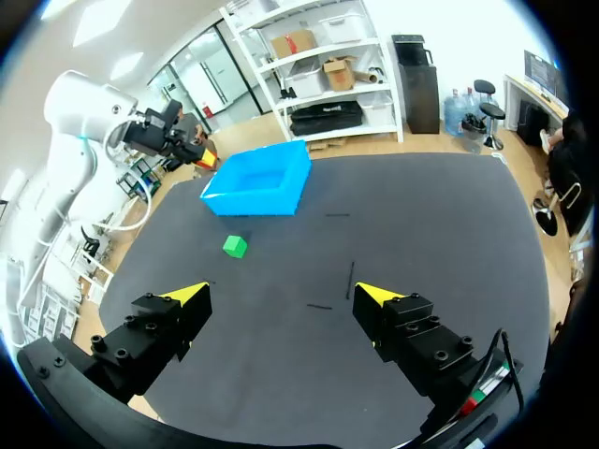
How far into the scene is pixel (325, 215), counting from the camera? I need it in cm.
approx. 35.4 cm
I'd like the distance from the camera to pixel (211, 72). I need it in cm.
approx. 284.8 cm
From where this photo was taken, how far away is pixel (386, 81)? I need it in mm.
approx. 1223 mm
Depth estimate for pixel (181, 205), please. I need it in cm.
approx. 61.8 cm
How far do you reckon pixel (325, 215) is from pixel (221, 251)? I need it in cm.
approx. 22.4 cm
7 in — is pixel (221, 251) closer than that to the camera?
no
